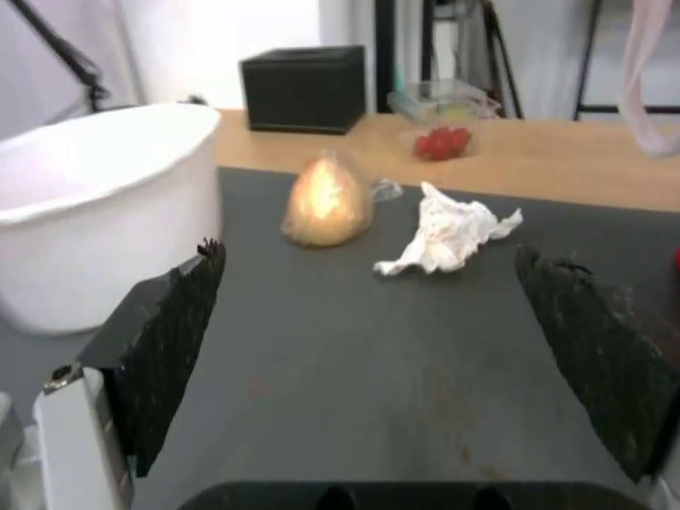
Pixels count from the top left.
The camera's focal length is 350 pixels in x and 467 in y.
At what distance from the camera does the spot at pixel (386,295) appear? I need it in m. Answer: Roughly 0.288 metres.
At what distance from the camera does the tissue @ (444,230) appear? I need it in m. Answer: Roughly 0.317 metres.
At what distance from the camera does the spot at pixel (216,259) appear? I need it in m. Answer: Roughly 0.118 metres.
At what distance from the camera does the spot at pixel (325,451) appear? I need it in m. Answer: Roughly 0.197 metres.
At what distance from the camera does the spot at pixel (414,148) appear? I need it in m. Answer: Roughly 0.516 metres.
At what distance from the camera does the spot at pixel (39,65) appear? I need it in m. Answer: Roughly 0.970 metres.
